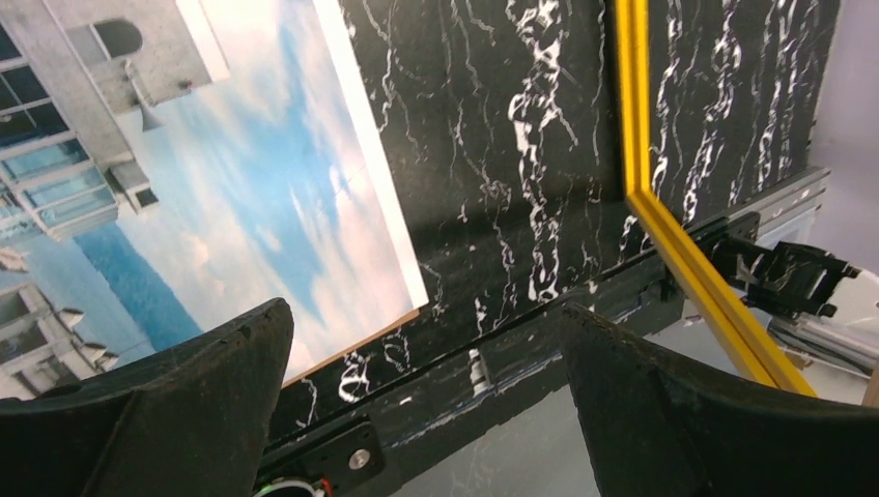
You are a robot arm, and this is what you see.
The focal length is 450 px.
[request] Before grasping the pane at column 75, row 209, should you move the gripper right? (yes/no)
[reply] No
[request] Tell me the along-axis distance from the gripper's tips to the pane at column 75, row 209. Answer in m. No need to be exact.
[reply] 0.09 m
